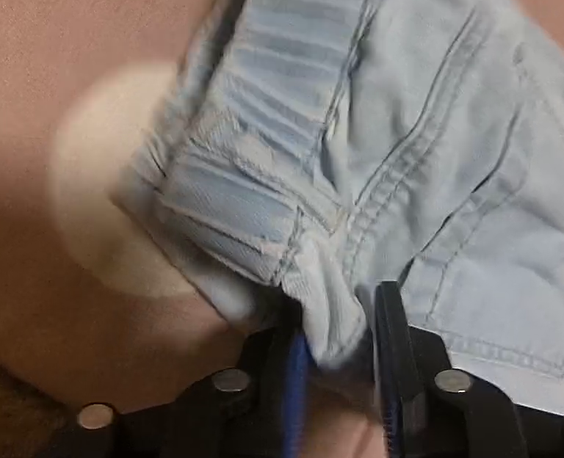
closer to camera (point x=474, y=89 vs point x=219, y=120)	point x=219, y=120
closer to camera (point x=388, y=261 vs point x=20, y=412)	point x=20, y=412
closer to camera (point x=385, y=321 vs point x=142, y=54)	point x=385, y=321
estimated depth of point x=114, y=142 (meters)	0.124
point-to-point distance point x=20, y=412–point x=219, y=120 (meters)	0.096
